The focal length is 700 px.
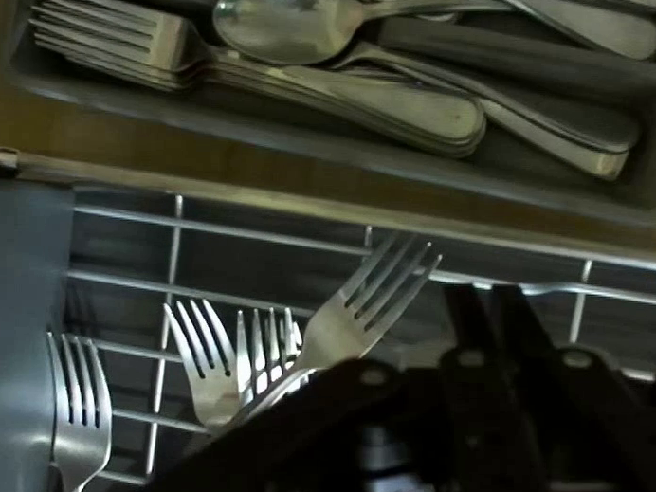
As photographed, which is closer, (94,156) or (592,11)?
(592,11)

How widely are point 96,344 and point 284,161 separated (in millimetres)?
122

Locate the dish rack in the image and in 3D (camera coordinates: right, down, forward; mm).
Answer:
(405,223), at (25, -7, 225)

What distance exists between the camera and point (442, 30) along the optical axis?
0.302 metres

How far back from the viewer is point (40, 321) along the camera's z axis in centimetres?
28.7

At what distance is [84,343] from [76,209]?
0.061 m

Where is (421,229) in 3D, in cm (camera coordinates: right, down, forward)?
(3.0, -0.5, 22.4)

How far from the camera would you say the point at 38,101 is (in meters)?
0.362

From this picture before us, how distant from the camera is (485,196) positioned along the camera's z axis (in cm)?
30.9

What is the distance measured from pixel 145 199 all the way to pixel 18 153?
77 millimetres

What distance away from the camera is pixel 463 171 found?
30.0cm

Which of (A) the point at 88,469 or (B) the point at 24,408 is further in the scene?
(A) the point at 88,469

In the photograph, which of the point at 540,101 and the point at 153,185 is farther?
the point at 540,101

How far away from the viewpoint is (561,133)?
31.5cm

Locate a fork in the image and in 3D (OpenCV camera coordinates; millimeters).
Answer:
[349,319], at (9, 32, 297)

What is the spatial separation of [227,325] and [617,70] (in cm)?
19.9

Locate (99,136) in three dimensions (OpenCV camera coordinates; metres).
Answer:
(-0.115, -0.055, 0.356)

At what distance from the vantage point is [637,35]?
0.305 m

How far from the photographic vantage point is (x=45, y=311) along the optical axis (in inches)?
11.52
